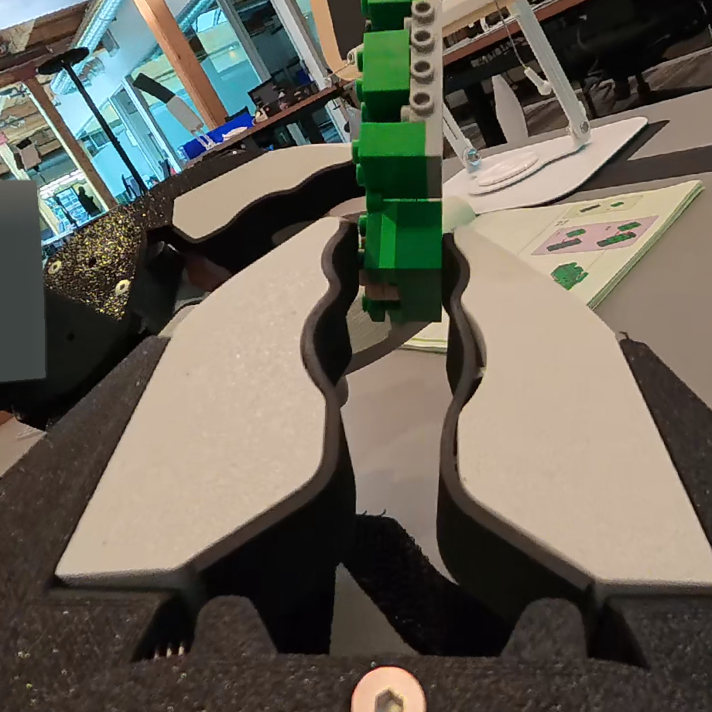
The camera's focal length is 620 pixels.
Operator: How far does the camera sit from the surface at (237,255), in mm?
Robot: 216 mm
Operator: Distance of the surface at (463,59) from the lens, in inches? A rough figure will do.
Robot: 84 in
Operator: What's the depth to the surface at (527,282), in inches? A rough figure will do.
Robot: 4 in
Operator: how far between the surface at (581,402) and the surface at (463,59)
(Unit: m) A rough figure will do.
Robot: 2.37 m
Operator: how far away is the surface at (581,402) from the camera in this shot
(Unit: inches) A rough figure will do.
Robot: 3 in
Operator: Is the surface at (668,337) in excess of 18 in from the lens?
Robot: no
